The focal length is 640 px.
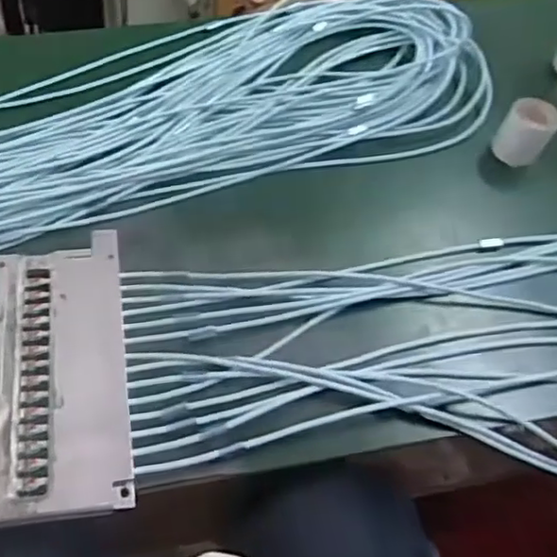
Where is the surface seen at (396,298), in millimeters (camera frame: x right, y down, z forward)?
(91, 13, 541)

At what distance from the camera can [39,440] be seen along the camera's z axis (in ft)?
1.399

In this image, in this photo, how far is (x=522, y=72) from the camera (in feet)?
2.574

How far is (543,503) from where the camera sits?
50.56 inches

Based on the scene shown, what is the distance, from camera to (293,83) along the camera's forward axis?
2.159ft

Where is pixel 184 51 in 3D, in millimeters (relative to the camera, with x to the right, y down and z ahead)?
(-104, -249, 664)

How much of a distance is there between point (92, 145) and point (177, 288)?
16.8cm

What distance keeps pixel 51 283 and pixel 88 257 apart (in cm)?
3.8

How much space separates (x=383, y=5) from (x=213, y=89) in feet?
0.778

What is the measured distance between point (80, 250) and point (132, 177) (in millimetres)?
91

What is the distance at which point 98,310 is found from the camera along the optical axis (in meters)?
0.475

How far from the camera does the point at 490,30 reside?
2.643 feet

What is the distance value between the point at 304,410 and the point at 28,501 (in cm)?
20.0

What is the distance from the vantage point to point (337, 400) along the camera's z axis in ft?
1.599

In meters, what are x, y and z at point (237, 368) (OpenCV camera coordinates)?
(-0.034, 0.065, 0.483)

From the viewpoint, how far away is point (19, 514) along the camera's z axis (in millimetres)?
396

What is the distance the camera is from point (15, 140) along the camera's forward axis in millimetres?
553
